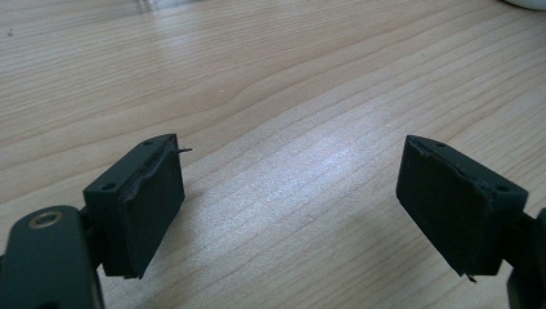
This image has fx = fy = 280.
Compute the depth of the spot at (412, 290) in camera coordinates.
The camera is 4.0 inches from the spot at (412, 290).
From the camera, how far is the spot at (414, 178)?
Depth: 3.5 inches.
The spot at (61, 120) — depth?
That's 4.7 inches.
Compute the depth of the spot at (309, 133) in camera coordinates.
About 5.1 inches from the camera.
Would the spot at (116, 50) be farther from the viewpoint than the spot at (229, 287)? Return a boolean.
True
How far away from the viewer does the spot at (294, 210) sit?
About 4.3 inches from the camera.
